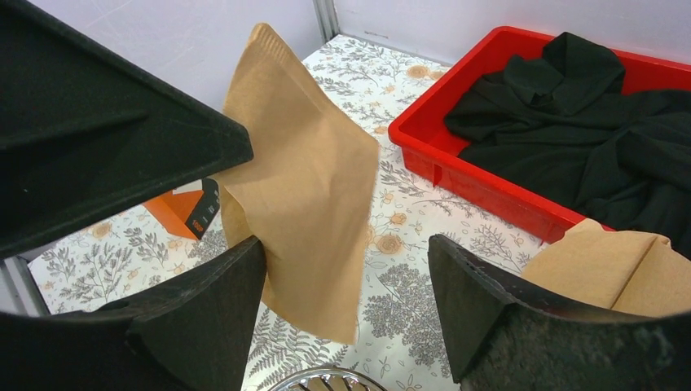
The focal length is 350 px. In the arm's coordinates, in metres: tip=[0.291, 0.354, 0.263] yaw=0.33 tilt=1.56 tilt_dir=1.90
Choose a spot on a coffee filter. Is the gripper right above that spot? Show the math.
Coffee filter: at (302, 196)
Where the gripper would land: (360, 278)
Offset right in the picture ≈ -0.015 m
Offset up in the picture ≈ 0.012 m
Picture right, in the arm's axes = (cos(yaw), sin(yaw)) = (cos(0.33), sin(0.33)) = (0.946, 0.324)
Picture up, in the arm's axes = (-sin(yaw), cos(yaw)) = (-0.324, 0.946)
Move = offset right × picture right + offset up × picture up = -0.015 × (0.946, 0.324) + 0.012 × (-0.324, 0.946) = (-0.018, 0.006) m
Target = tip + move = (0.291, 0.354) + (-0.018, 0.006) = (0.273, 0.360) m
Length of the move = √((-0.018)² + 0.006²) = 0.019 m
Lined up (within 0.02 m)? 0.019 < 0.02, so yes
